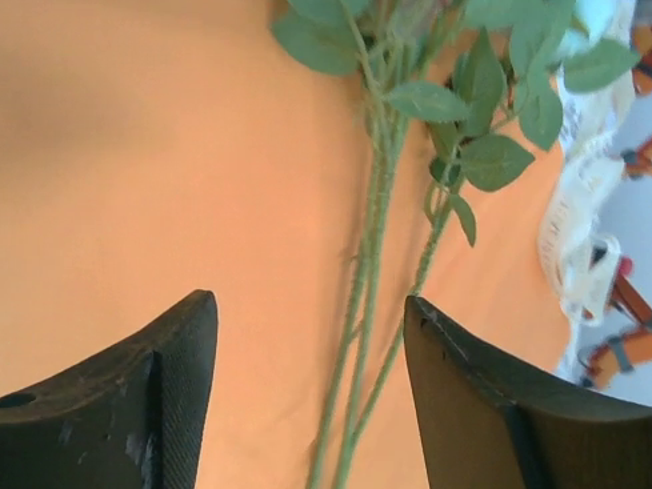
- what is distance between the spot at (631, 372) and the spot at (371, 288)
Measure in cm. Roughly is fine. Tell me briefly.
- Estimated: 53 centimetres.
- Which one is deeper in the image, the spot at (595, 129) or the spot at (371, 288)? Tell me briefly.
- The more distant is the spot at (595, 129).
- Please verify whether the lens is less than 13 centimetres from the spot at (267, 243). True or false?
- false
- Say the depth of the spot at (631, 372). Measure in cm. Roughly is fine. Tell me briefly.
- 66 centimetres or so.
